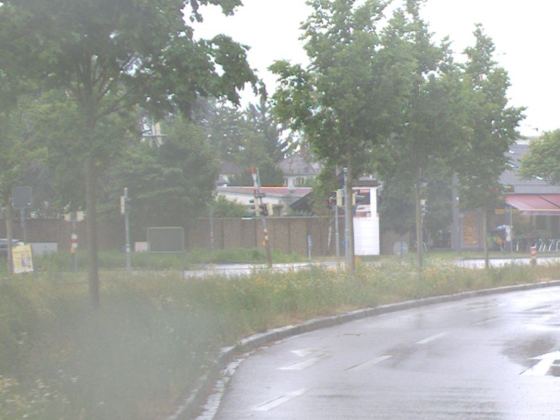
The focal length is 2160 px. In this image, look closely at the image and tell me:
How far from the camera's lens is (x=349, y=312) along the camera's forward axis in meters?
35.3

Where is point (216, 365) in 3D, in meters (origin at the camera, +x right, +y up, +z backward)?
(-0.59, -1.45, -20.24)

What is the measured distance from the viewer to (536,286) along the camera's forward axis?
54544 mm

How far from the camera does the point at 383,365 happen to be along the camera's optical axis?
80.4 feet

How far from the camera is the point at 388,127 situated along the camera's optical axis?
43.3 metres

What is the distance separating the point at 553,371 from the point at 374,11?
66.0 feet

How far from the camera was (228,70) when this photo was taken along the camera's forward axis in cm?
2328

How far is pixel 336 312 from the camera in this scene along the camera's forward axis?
34892mm

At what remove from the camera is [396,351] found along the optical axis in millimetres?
27061

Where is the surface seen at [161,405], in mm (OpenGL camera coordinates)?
(-896, -1472, -16387)

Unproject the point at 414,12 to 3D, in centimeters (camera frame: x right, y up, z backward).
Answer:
(307, 448, -4945)

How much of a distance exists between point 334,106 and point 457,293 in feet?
17.7

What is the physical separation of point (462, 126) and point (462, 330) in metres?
18.2

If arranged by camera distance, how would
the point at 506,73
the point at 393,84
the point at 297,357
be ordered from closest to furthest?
the point at 297,357
the point at 393,84
the point at 506,73

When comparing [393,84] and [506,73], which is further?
[506,73]

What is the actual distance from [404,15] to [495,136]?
1371cm

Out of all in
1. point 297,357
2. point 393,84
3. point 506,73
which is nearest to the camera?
point 297,357

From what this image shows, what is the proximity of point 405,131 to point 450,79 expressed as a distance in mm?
5124

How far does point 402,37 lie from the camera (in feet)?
138

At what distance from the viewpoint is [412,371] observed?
23.5 metres

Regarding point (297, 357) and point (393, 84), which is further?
point (393, 84)

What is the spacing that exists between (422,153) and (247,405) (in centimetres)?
3208
